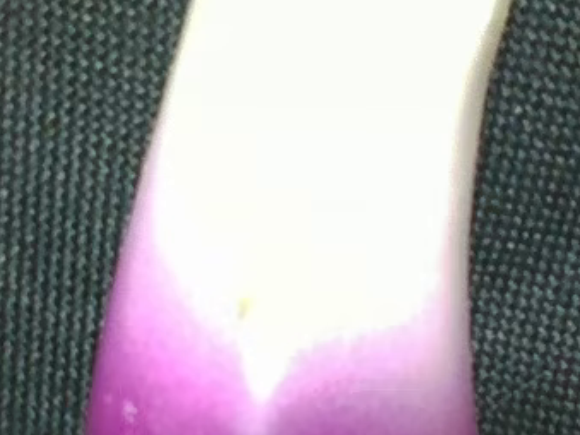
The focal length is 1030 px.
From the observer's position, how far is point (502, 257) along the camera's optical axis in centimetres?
14.4

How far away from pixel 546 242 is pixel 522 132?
0.62 inches

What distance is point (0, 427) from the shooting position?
0.146 meters

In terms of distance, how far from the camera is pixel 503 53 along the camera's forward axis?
13.9 cm

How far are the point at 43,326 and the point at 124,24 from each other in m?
0.043

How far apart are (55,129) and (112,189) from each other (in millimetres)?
11

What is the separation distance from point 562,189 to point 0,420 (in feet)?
0.279

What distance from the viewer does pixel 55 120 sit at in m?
0.138

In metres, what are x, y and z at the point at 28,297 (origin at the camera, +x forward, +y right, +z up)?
(0.142, -0.037, -0.011)

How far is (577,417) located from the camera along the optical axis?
149 millimetres

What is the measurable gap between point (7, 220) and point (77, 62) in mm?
23

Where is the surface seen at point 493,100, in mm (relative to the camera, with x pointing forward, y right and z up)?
(140, 27, 15)

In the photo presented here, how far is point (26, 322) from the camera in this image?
14.3 centimetres

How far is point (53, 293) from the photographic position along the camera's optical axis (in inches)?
5.61

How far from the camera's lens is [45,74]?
137mm

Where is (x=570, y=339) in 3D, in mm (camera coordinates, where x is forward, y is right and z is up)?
(147, 40, -17)

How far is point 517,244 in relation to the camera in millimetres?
144
